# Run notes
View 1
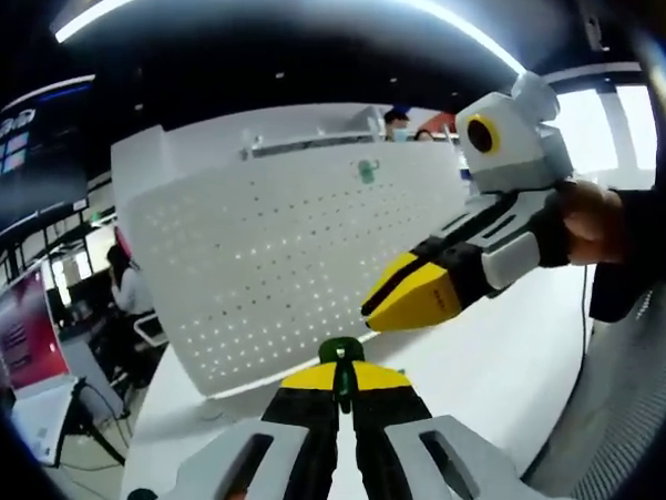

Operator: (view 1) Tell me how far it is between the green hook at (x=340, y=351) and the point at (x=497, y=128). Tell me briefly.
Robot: Roughly 15.5 centimetres.
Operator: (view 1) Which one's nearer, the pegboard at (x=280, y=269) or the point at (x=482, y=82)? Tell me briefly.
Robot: The pegboard at (x=280, y=269) is in front.
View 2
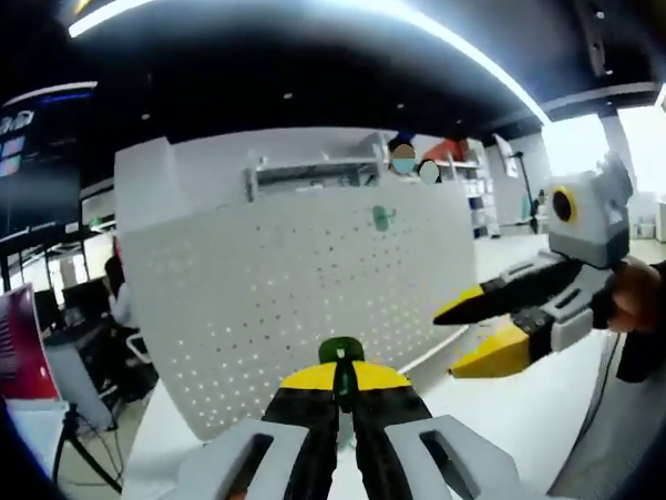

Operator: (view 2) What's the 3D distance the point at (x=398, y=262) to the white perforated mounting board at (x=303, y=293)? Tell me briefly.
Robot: Roughly 18.4 centimetres.
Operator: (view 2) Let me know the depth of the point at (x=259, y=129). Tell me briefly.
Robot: 262.9 centimetres.
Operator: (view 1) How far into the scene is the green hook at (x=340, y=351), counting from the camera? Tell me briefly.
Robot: It's about 11.1 centimetres away.
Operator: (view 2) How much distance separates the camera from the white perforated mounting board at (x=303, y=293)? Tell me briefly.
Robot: Maybe 34.6 centimetres.
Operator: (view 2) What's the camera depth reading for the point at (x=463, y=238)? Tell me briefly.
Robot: That's 50.5 centimetres.
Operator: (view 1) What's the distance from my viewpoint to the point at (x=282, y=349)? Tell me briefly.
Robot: That's 37.7 centimetres.
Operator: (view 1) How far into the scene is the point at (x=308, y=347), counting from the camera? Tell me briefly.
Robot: 39.8 centimetres.
